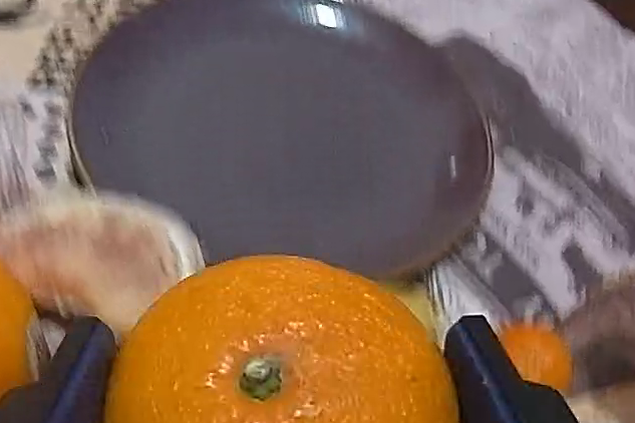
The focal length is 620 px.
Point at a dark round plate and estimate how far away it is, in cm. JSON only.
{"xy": [290, 122], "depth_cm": 29.1}
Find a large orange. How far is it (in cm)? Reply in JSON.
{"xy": [279, 411], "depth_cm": 8.6}
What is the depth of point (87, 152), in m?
0.24
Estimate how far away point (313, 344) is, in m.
0.09
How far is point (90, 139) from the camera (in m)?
0.25
